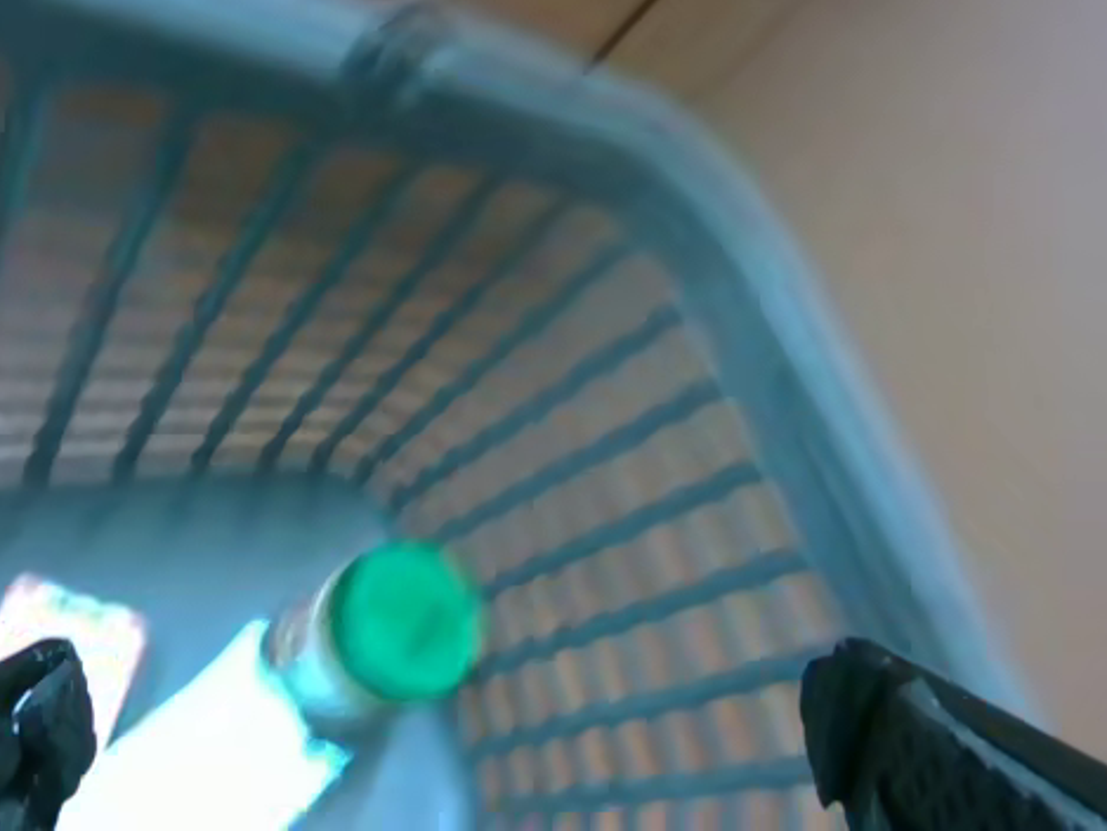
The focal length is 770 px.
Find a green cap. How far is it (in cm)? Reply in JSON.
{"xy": [407, 633], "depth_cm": 31.5}
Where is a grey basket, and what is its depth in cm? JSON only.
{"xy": [166, 230], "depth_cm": 22.8}
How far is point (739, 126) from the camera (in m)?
0.575
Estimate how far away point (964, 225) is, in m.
0.472
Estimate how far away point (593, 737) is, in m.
0.330
